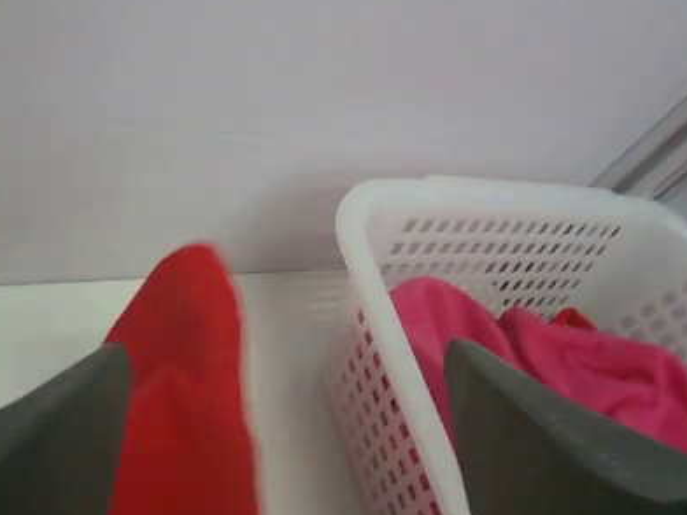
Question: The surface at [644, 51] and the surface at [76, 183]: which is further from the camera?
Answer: the surface at [644, 51]

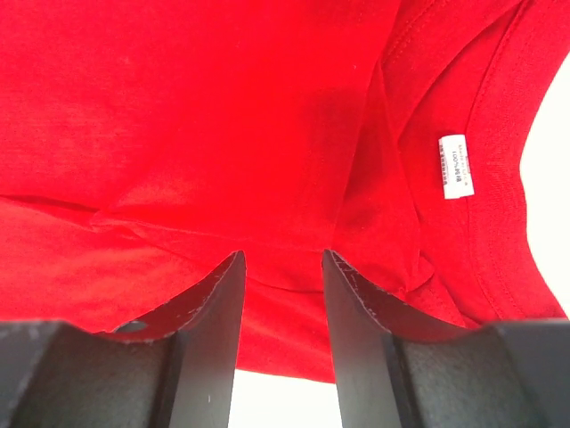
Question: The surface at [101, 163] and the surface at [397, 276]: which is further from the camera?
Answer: the surface at [101, 163]

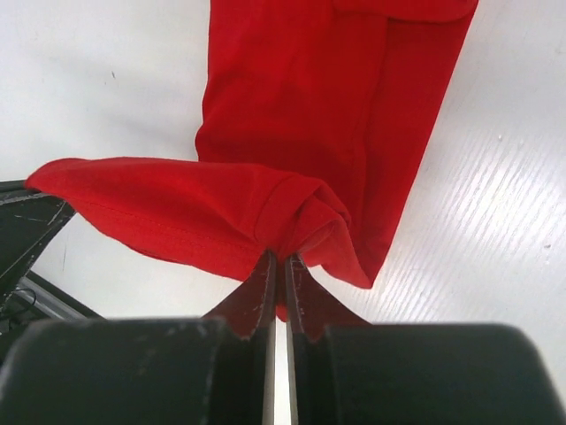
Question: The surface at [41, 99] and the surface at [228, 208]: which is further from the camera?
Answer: the surface at [41, 99]

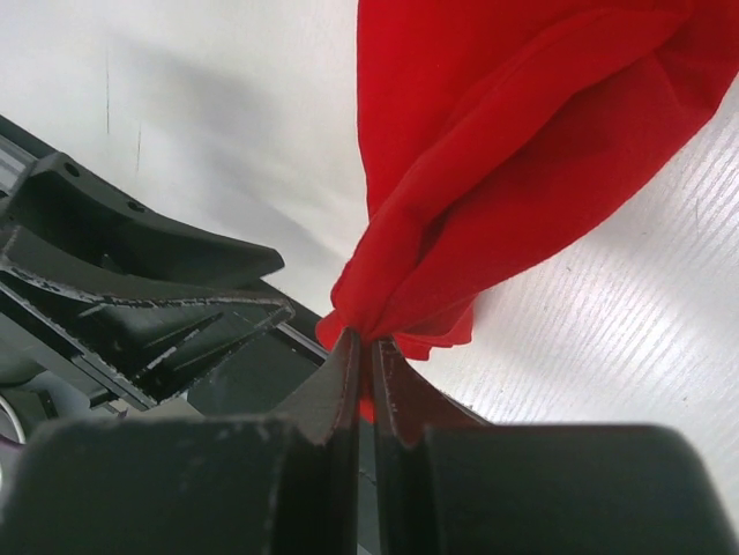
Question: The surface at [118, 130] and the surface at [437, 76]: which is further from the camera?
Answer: the surface at [118, 130]

